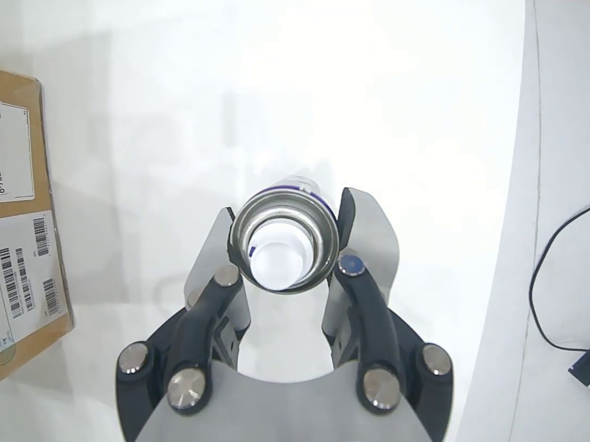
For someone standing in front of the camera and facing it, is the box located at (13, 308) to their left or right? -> Right.
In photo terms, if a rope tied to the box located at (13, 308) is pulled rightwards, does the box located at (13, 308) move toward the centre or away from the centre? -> Toward the centre.
